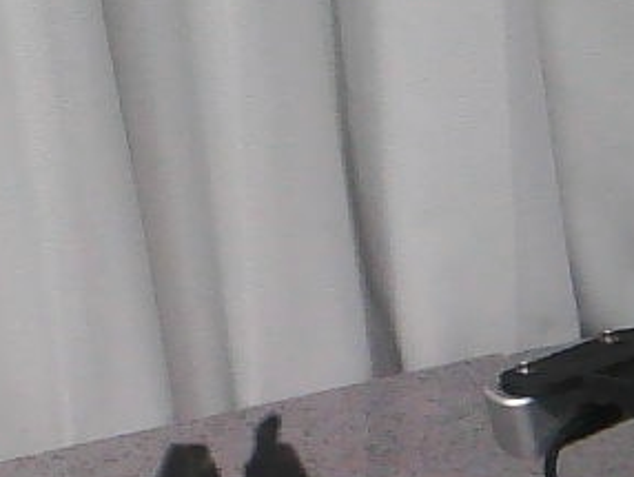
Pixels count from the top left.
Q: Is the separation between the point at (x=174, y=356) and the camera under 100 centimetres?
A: yes
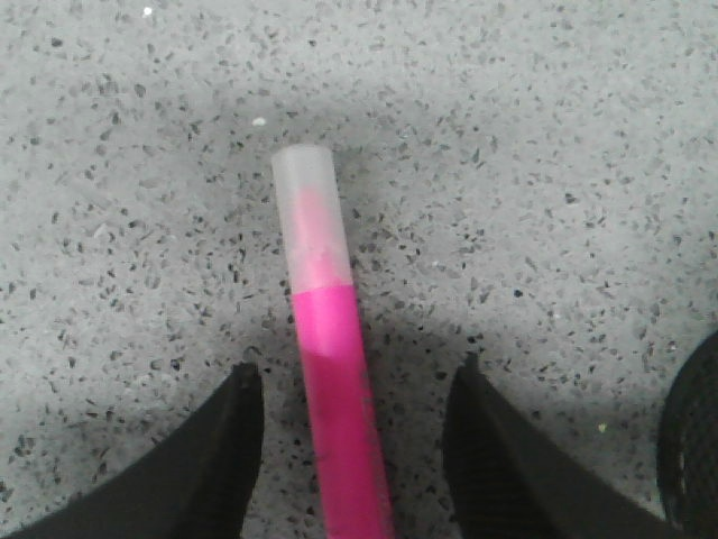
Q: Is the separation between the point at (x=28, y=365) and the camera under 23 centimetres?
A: yes
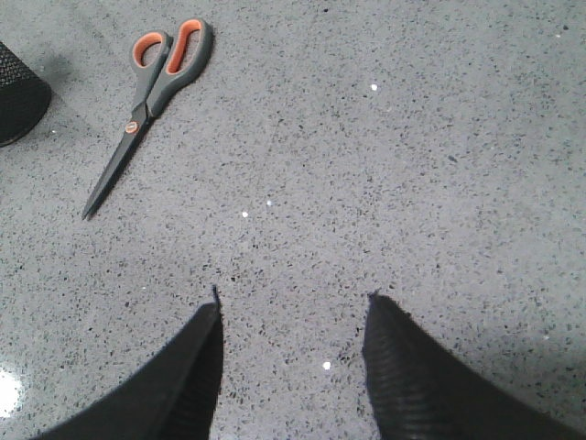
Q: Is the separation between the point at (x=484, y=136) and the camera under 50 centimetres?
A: yes
